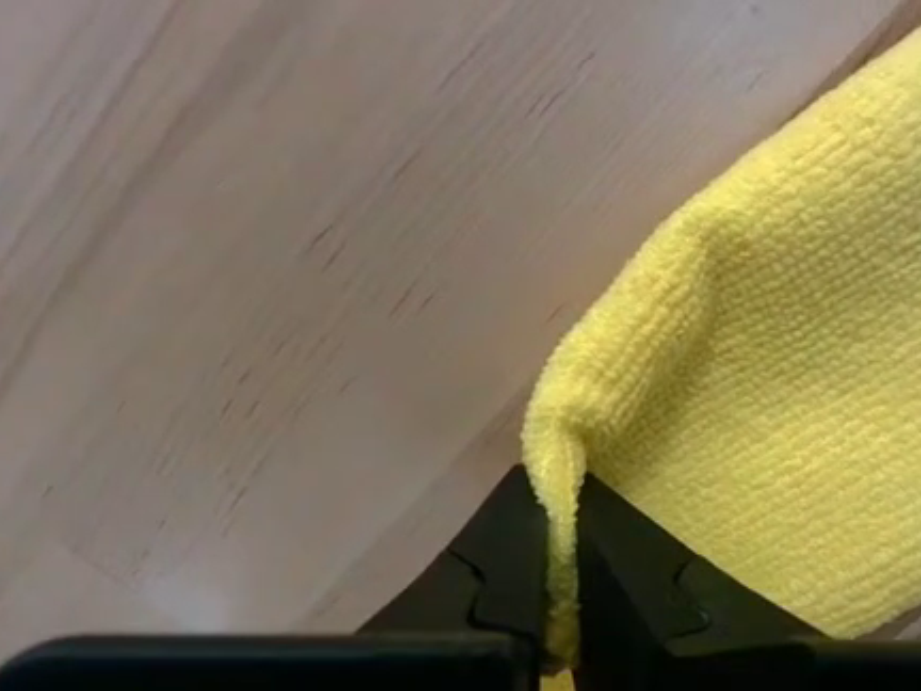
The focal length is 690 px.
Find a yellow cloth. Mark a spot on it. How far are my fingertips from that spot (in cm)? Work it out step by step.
Where the fingertips would meet: pixel (561, 503), depth ≈ 11.0 cm
Yellow cloth: pixel (860, 378), depth ≈ 10.9 cm
Ahead = object depth − fingertip depth = 10.9 − 11.0 = -0.1 cm
Right of the fingertips ≈ 4.8 cm
Down from the fingertips ≈ -2.0 cm
Distance = √(ahead² + right² + down²) = √((-0.1)² + 4.8² + (-2.0)²) = 5.2 cm
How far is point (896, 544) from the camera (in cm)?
11.0
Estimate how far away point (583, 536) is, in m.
0.083
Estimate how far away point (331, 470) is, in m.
0.129
